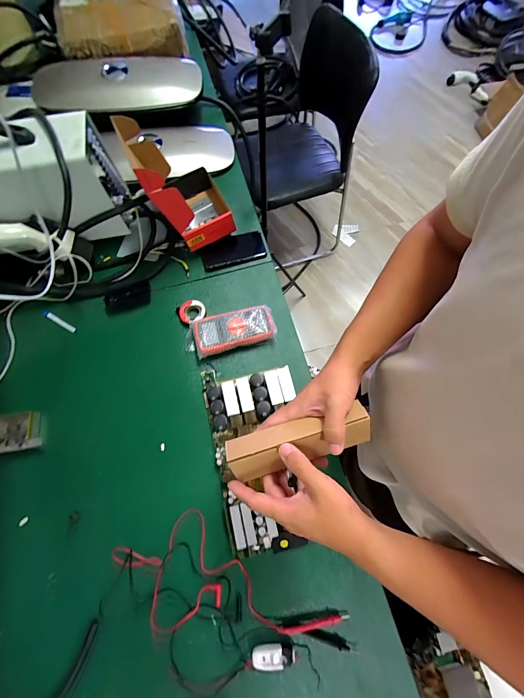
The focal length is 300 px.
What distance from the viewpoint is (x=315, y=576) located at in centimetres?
56.4

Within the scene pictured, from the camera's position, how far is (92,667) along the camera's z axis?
0.511 meters

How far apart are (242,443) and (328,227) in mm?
1645

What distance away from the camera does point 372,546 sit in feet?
0.963

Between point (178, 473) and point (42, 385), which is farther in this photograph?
point (42, 385)

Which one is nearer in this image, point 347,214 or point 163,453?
point 163,453

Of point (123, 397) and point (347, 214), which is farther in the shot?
point (347, 214)

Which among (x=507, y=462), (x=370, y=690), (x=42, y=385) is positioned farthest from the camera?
(x=42, y=385)

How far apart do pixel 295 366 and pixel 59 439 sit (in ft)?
1.808

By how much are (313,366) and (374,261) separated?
70.8cm

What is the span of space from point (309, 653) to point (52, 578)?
0.488 metres

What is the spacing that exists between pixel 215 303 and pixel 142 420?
321mm

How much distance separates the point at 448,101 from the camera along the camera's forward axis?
2.055 m

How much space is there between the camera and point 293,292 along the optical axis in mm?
1579

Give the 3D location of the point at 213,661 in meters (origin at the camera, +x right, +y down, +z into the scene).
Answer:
(-0.083, 0.536, 0.517)

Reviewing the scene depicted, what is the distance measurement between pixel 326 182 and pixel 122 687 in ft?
5.097

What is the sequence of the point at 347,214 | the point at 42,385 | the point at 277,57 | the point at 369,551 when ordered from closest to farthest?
the point at 369,551 < the point at 42,385 < the point at 277,57 < the point at 347,214

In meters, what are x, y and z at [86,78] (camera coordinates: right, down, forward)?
(-0.483, -0.744, 0.829)

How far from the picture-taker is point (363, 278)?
5.352ft

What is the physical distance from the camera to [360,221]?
68.90 inches

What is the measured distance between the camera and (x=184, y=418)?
66.9 cm

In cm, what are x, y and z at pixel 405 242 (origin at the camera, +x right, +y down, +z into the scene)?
(18.6, -13.9, 39.1)

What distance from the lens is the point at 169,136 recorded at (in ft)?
2.779
